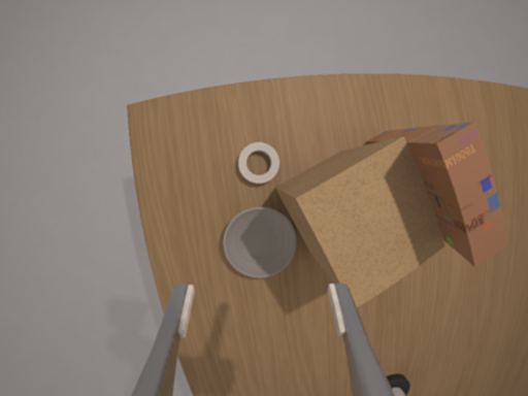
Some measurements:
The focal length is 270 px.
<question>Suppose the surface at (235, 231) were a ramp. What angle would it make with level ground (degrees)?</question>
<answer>46°</answer>
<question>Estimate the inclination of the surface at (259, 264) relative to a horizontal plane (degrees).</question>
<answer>44°</answer>
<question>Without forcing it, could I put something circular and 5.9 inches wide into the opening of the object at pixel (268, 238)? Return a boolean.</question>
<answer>false</answer>
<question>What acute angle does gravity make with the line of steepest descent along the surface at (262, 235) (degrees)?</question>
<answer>90°</answer>
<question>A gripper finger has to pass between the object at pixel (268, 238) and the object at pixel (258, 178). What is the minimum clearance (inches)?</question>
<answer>1.2 inches</answer>
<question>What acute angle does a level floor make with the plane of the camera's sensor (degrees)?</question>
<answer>6°</answer>
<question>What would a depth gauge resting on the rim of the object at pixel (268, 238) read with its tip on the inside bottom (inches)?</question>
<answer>0.9 inches</answer>
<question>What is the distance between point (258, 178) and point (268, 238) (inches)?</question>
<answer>3.2 inches</answer>
